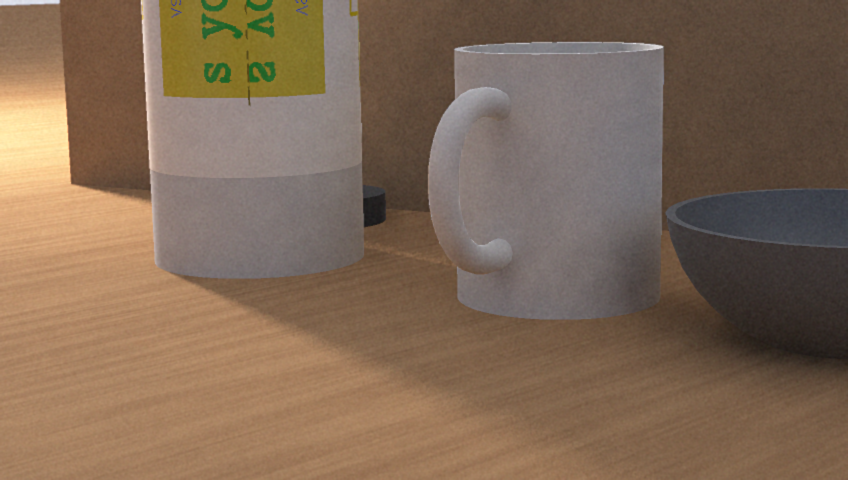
Q: Quick check: how far is the mug at 552,178 from pixel 340,62?
(A) 19.5 inches (B) 5.0 inches (C) 9.9 inches
A: B
Q: At what distance from the camera does the mug at 552,178 appear?
(A) 35.6 inches (B) 19.4 inches
A: B
Q: What's the as-the-crow-flies distance from pixel 158,234 to pixel 778,307?
(A) 10.7 inches (B) 6.9 inches
A: A
Q: Depth of pixel 720,47 from the viewer?
(A) 25.1 inches (B) 42.5 inches (C) 14.9 inches (D) 8.8 inches
A: A
Q: In this picture, how far from the camera is pixel 364,373?
(A) 17.3 inches (B) 30.1 inches (C) 10.0 inches
A: A
